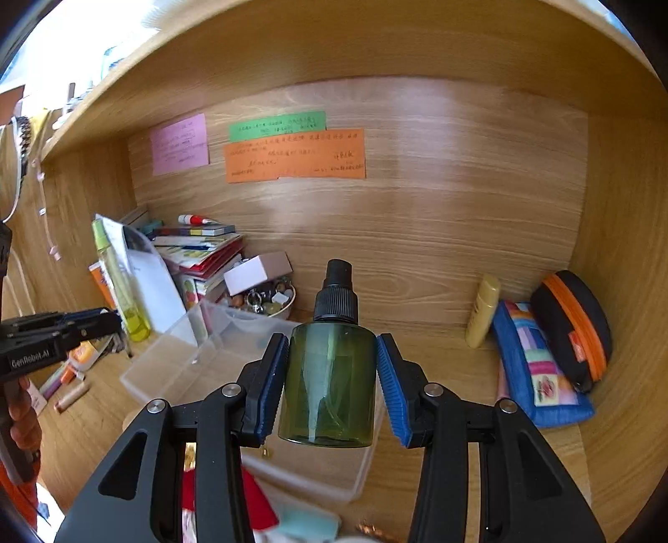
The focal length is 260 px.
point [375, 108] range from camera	25.5 cm
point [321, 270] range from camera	38.2 cm
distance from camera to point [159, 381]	24.2 cm
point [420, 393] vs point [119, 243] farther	Point [119, 243]
